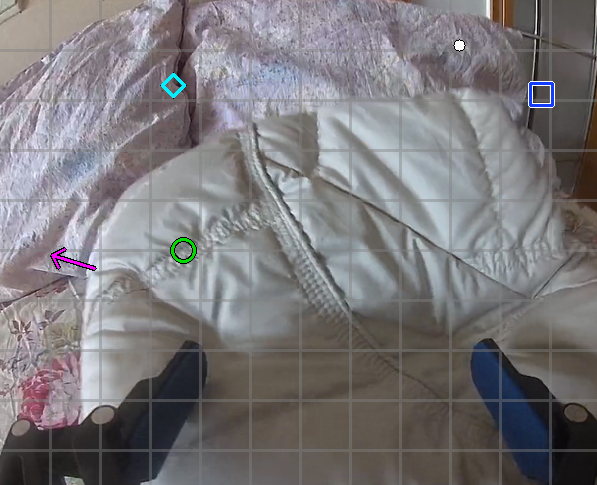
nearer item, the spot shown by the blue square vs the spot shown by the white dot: spot shown by the white dot
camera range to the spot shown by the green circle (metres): 0.16
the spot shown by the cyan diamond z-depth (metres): 0.36
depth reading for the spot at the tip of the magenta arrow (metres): 0.35
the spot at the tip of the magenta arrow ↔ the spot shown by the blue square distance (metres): 1.45
